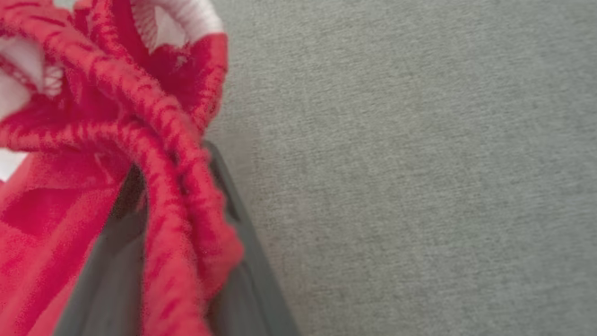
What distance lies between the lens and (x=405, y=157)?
18.2 cm

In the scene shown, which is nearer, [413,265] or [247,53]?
[413,265]

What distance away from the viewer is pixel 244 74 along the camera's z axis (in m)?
0.21

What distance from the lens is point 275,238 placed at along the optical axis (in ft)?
0.55

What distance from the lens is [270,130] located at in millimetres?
191

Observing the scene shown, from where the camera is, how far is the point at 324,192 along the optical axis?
0.579ft

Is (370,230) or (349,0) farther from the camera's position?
(349,0)

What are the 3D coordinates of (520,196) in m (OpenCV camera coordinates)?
(0.076, 0.010, 0.174)

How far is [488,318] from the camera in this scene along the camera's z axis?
154 millimetres

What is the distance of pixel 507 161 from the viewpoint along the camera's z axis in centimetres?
18.1

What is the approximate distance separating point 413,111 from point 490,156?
0.03 metres

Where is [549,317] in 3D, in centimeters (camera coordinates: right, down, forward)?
(7.6, 4.6, 15.5)

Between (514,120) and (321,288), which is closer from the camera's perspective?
(321,288)

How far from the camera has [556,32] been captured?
0.21 metres

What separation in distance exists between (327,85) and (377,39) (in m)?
0.04

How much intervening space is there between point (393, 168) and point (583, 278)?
0.218 feet

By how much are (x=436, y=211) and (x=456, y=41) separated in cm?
8.5

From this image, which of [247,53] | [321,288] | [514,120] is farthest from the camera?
[247,53]

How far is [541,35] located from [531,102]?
0.128 ft

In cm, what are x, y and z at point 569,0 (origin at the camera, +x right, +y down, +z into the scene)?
(12.1, -7.6, 22.2)

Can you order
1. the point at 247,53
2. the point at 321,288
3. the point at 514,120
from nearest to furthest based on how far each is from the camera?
the point at 321,288
the point at 514,120
the point at 247,53

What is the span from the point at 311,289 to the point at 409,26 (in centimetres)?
13.3

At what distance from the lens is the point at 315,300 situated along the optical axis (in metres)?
0.16
